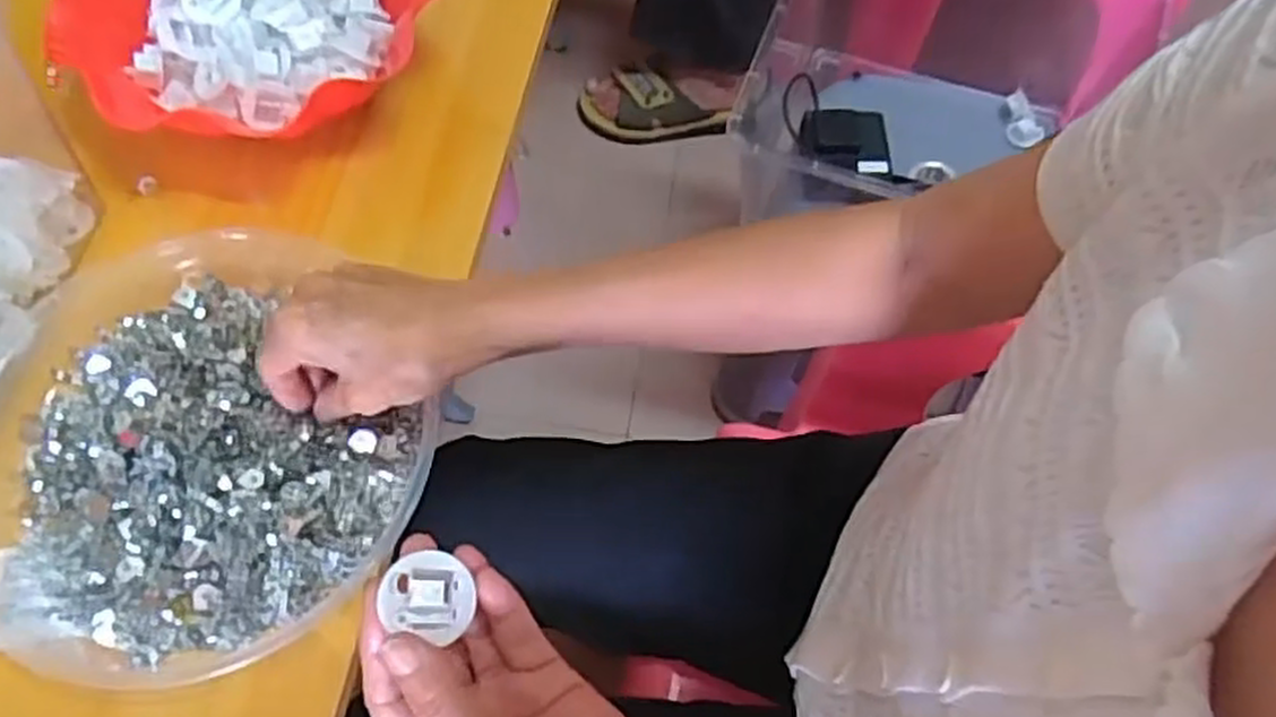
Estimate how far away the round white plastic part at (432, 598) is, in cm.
31.0
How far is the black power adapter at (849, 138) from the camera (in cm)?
76.8
